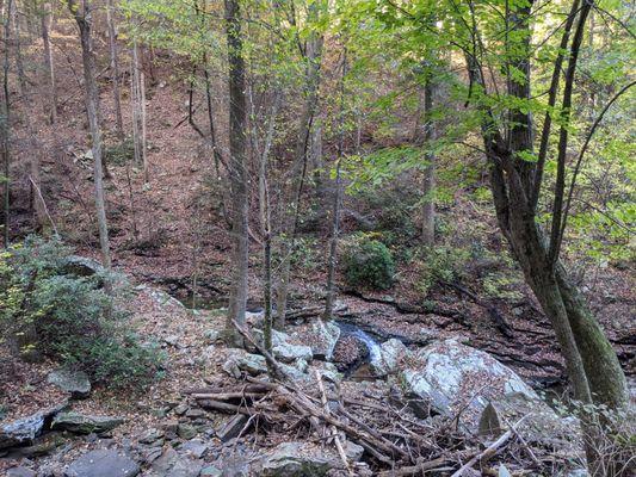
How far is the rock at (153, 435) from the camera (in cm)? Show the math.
Endpoints: (138, 441), (164, 431)
Physical span ≈ 33.7 cm
Apparent span = √((164 - 138)² + (441 - 431)²) = 28 px
Focal length ≈ 420 px
Depth = focal length · physical span / apparent span = 420 · 33.7 / 28 = 505.5 cm
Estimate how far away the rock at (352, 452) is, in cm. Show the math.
Endpoints: (352, 442), (352, 461)
Physical span ≈ 20.6 cm
Apparent span = 461 - 442 = 19 px
Depth = focal length · physical span / apparent span = 420 · 20.6 / 19 = 455.4 cm
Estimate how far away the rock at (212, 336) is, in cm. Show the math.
Endpoints: (203, 336), (222, 336)
Physical span ≈ 37.3 cm
Apparent span = 222 - 203 = 19 px
Depth = focal length · physical span / apparent span = 420 · 37.3 / 19 = 824.5 cm
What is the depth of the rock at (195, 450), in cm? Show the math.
Endpoints: (179, 449), (207, 449)
Physical span ≈ 33.5 cm
Apparent span = 207 - 179 = 28 px
Depth = focal length · physical span / apparent span = 420 · 33.5 / 28 = 502.5 cm
